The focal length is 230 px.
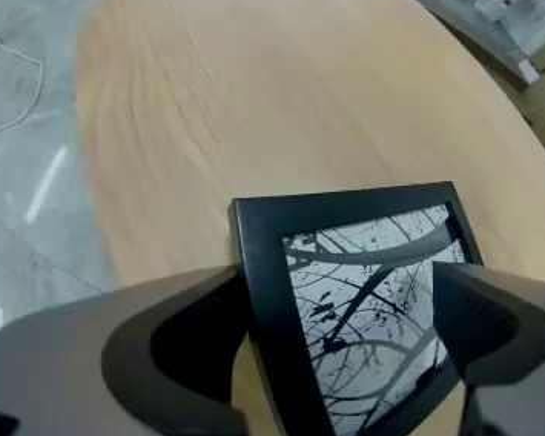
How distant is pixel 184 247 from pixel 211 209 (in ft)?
0.071

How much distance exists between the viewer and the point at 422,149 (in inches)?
5.86

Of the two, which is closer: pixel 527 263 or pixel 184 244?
pixel 184 244

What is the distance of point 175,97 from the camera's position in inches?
5.09

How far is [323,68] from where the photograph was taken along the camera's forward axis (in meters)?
0.153

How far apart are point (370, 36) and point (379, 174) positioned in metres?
0.167

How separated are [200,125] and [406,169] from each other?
0.450ft

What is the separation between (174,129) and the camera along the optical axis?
0.410 ft

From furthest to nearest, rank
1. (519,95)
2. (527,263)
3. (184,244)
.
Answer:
(519,95) → (527,263) → (184,244)

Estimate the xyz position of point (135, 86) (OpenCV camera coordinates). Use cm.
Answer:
(-8.9, -7.3, 12.7)

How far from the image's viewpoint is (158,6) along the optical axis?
0.471 ft

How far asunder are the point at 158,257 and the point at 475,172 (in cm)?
23.9

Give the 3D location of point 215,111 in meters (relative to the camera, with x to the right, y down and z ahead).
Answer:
(-0.036, -0.061, 0.131)

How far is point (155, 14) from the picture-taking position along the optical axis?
14.1 cm

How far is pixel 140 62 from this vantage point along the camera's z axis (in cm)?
13.1

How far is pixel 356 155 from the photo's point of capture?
0.138 metres

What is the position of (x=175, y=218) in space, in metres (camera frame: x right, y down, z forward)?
(-0.046, 0.001, 0.116)

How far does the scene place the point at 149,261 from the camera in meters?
0.110

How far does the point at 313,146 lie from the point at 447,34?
361mm

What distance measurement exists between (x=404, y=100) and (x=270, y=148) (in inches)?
5.16

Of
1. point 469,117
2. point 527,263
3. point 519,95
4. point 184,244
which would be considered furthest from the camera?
point 519,95

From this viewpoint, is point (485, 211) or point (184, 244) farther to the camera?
point (485, 211)

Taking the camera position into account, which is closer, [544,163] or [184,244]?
[184,244]
